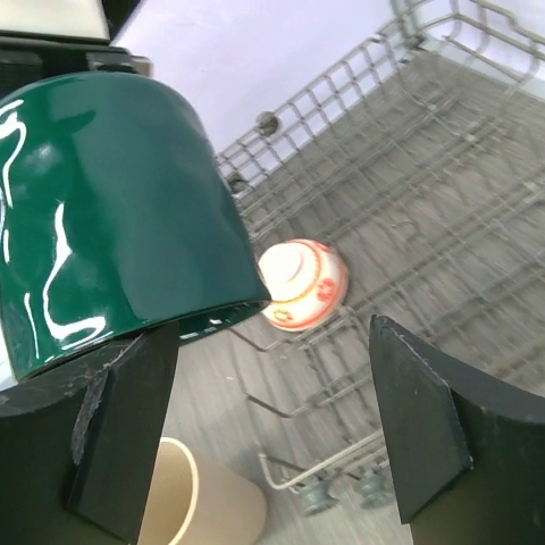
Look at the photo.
Panning which way, right or left, would carry the dark green mug out of view before it ever reaches the centre?
right
If you scatter-plot the objects' pixel coordinates on matplotlib's default y-up axes without inverting them, which of the dark green mug or the beige cup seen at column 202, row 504 is plotted lower?
the dark green mug
